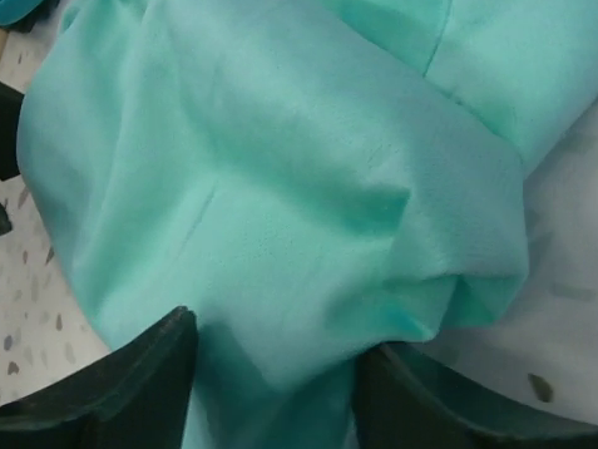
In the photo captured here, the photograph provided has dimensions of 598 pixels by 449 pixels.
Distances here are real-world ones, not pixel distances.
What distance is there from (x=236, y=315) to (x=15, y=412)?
0.251ft

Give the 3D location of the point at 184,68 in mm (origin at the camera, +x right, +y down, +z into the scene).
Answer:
(-39, -52, 168)

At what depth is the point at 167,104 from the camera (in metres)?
0.181

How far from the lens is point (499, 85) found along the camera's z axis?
13.6cm

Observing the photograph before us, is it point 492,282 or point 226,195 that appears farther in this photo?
point 226,195

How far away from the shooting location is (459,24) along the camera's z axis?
14.7 cm

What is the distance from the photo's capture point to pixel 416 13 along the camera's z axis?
0.512 feet

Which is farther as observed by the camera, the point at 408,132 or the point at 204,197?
the point at 204,197

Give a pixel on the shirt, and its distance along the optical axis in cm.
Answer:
(275,174), 14.2 cm

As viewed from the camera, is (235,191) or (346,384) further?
(235,191)

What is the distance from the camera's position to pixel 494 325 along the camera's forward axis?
14.2cm

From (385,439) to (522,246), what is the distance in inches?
2.19

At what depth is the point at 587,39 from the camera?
0.127 meters

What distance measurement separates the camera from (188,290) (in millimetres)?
158

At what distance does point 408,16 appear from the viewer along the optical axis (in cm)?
15.8

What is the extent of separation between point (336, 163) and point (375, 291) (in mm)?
32

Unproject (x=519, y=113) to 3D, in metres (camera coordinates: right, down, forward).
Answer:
(0.057, -0.028, 0.132)

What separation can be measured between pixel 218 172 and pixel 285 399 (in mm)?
77
